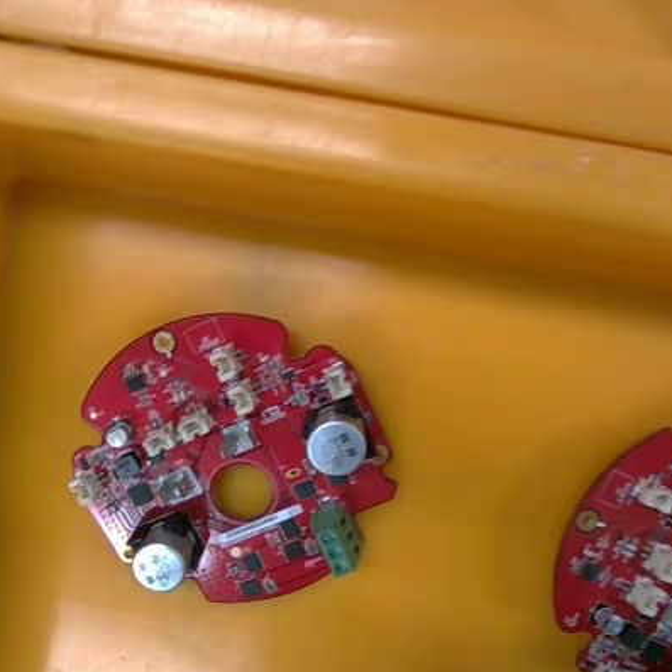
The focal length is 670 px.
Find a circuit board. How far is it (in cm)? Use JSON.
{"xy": [166, 420], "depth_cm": 19.4}
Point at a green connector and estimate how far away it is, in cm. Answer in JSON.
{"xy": [337, 537], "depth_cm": 19.0}
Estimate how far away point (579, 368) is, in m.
0.193
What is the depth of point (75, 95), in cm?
13.1
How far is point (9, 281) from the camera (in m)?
0.203
